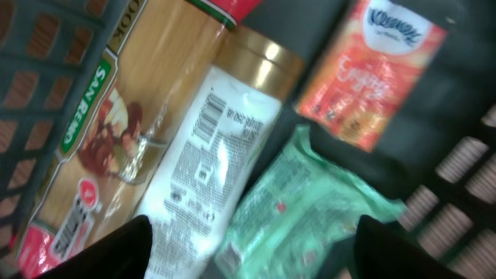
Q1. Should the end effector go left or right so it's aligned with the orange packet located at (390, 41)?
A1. right

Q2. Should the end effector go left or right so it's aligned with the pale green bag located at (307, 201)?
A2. right

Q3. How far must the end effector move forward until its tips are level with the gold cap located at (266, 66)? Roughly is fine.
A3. approximately 6 cm

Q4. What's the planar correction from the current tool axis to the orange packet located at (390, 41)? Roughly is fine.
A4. 8 cm right, 6 cm up

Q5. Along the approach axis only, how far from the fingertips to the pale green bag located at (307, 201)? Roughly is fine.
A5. approximately 5 cm

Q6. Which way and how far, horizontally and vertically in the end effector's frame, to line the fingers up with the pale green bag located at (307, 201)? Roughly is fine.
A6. 4 cm right, 3 cm down

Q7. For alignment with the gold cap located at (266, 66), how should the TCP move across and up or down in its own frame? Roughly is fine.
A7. 1 cm right, 5 cm up

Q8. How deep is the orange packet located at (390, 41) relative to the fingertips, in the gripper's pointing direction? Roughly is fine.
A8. approximately 7 cm

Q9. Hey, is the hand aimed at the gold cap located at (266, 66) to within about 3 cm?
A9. no

